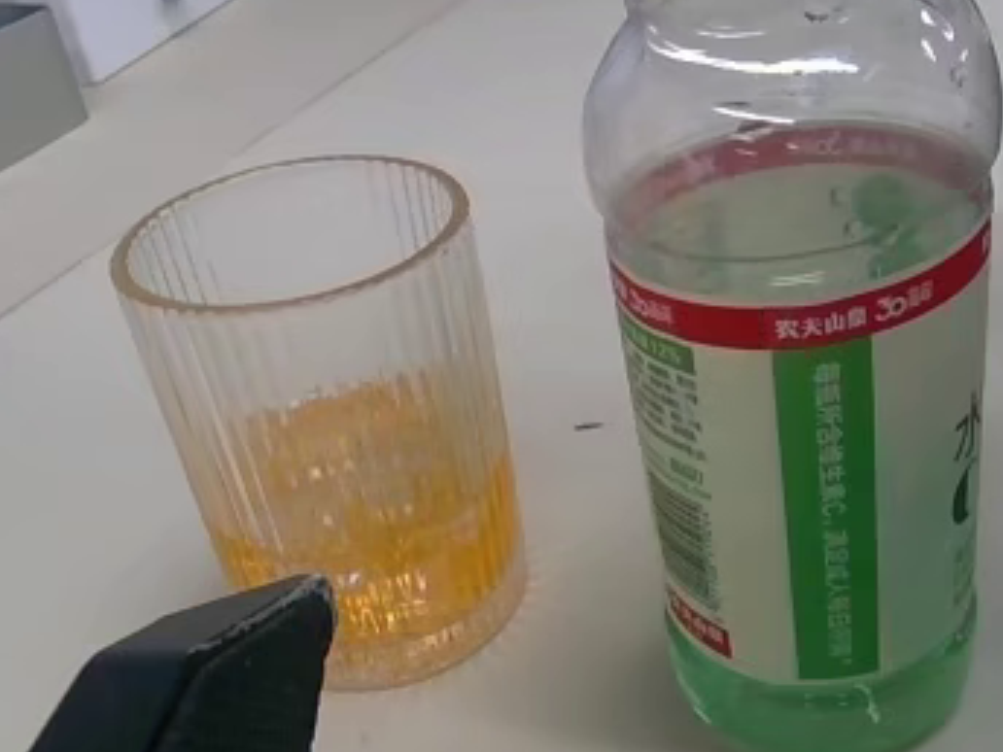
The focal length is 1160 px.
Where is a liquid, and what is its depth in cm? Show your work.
Location: (389, 491)
Opposite edges: (229, 576), (513, 498)
Size in the image = √((513 - 229)² + (576 - 498)²) = 295 px
Real size ≈ 6.3 cm
Distance from the camera = focal length × real size / size in the image = 1160 × 6.3 / 295 = 24.8 cm
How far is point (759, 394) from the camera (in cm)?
17.3
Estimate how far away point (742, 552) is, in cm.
19.3
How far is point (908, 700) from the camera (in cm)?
21.3
